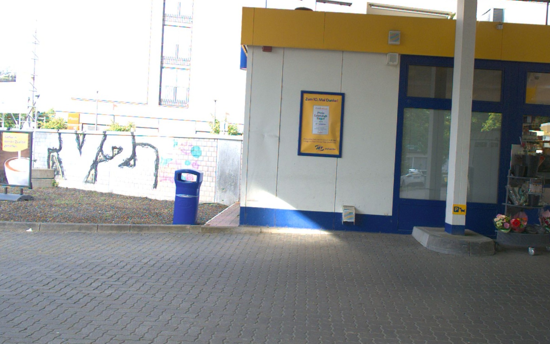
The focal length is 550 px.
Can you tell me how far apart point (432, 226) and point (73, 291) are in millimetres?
5793

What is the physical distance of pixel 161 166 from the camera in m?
15.5

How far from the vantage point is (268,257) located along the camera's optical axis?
7.39m

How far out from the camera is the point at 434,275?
657cm

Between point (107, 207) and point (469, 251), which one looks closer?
point (469, 251)

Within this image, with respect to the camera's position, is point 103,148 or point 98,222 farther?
point 103,148

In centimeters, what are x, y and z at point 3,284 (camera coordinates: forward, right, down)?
(612, -296, 117)

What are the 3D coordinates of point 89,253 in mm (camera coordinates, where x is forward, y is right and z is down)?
(7640, -2533, 1064)

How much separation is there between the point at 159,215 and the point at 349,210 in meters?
3.75

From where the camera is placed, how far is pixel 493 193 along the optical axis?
362 inches

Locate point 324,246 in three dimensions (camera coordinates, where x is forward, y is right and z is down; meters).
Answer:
(8.11, 0.73, 1.06)

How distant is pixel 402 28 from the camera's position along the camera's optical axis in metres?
9.03

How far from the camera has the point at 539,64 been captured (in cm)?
906

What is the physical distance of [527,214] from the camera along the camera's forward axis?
9148mm

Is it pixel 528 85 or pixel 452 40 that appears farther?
pixel 528 85

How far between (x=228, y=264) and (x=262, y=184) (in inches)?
100

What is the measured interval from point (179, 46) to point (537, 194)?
114 feet

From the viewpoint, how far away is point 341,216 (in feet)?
30.4

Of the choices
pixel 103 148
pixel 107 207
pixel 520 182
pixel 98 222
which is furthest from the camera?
pixel 103 148

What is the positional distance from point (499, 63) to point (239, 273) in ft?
18.7

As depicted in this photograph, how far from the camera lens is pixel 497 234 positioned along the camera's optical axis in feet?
30.1

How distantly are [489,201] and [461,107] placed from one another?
74.6 inches

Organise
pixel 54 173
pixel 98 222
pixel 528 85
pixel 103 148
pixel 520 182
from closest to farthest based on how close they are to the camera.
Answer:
pixel 520 182 → pixel 98 222 → pixel 528 85 → pixel 103 148 → pixel 54 173
